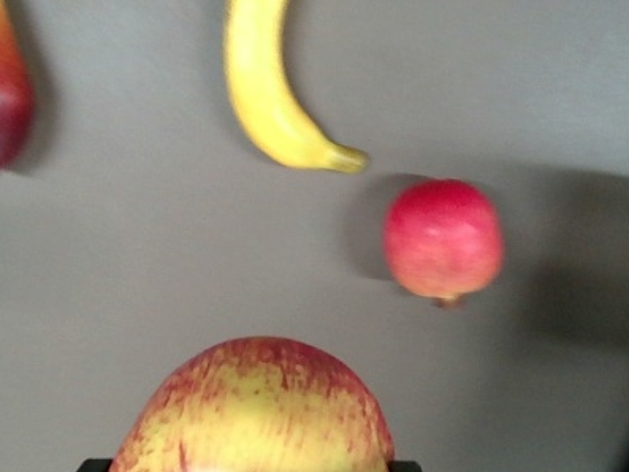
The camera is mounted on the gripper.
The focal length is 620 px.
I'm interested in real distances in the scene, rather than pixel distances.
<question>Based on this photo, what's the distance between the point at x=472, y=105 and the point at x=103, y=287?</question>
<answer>approx 29.8 cm</answer>
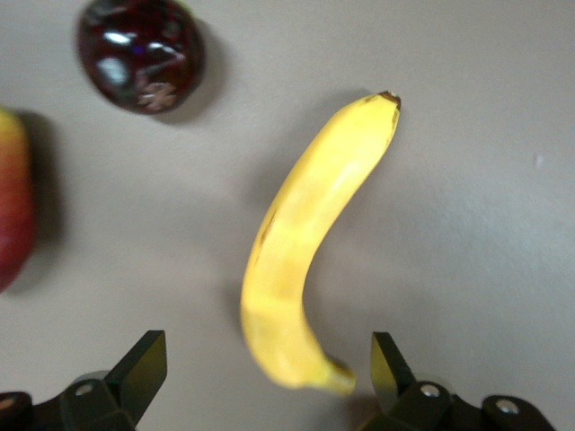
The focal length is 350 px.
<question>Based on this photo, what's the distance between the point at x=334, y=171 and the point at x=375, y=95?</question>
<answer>approx 4.8 cm</answer>
